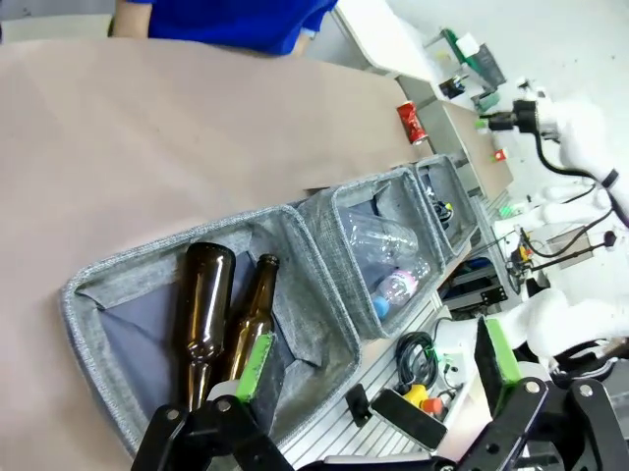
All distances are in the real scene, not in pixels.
Point column 377, row 350 lies at a distance from point column 615, row 285 of about 3343mm.
The camera is separated from point column 152, row 454 by 73mm.
The direct distance between point column 215, row 269 and point column 176, row 107 works out to 251mm.
The distance of point column 156, row 395 from point column 152, row 454 is about 284mm.
From the lens, point column 156, row 395 is about 311mm away.
